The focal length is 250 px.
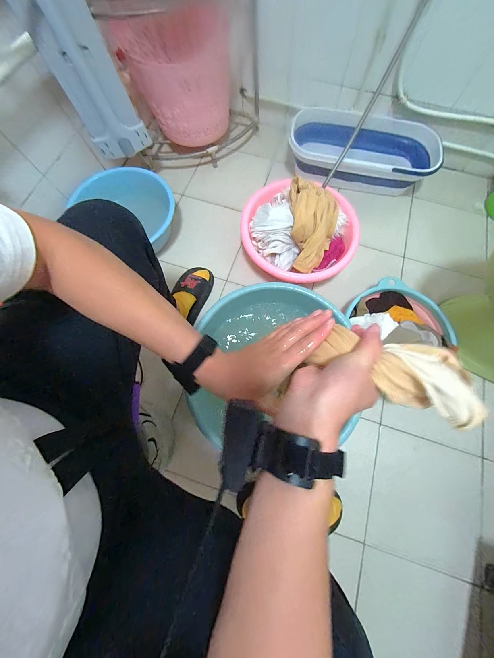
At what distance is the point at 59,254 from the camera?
27.3cm

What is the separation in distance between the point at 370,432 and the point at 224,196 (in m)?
0.983

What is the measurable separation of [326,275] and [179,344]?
0.566 m

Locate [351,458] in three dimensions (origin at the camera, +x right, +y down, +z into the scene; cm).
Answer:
(31.1, 36.4, 74.3)

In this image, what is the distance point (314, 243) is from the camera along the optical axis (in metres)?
0.684

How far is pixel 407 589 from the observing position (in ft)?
2.200

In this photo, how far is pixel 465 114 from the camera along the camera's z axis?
738mm

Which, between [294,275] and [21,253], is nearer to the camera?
[21,253]

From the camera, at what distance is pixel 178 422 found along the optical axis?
77.4 centimetres

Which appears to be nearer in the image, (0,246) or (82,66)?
(0,246)

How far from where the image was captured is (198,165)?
38.64 inches

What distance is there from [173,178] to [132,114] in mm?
287

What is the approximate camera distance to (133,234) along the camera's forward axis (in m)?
0.400

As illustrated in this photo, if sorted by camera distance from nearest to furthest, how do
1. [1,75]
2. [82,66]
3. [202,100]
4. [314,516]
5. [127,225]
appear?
[314,516] < [127,225] < [1,75] < [82,66] < [202,100]

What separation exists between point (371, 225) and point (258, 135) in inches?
25.20

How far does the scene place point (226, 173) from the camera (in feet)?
3.160

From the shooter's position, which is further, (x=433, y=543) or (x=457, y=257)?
(x=457, y=257)

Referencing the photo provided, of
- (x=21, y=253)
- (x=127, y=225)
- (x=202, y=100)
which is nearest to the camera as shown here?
(x=21, y=253)

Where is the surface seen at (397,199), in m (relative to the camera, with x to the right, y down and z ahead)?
(0.637, -0.558, 0.948)

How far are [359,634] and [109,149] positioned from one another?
116.7cm

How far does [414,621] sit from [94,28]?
168.0 centimetres

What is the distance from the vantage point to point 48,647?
0.185 m

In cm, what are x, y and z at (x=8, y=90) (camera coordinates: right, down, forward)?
(-59.7, -60.9, 59.0)
